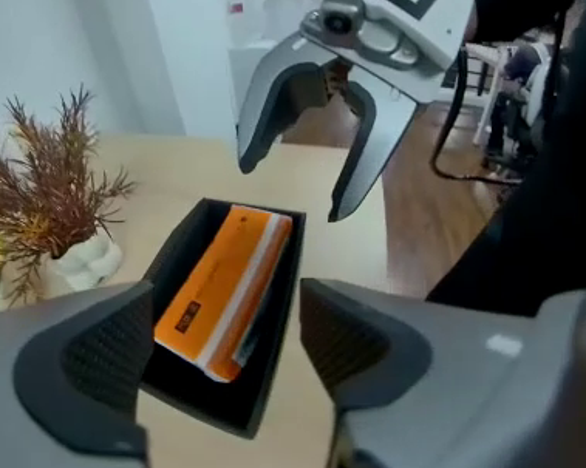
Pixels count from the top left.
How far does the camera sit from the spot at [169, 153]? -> 19.1in
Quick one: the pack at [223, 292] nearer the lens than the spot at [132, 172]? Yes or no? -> Yes
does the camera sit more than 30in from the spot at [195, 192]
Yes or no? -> No
